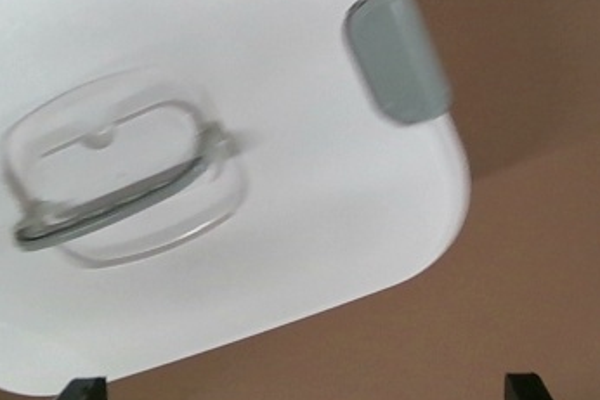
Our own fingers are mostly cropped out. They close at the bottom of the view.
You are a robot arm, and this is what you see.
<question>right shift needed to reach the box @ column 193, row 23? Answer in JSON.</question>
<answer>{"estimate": false}</answer>
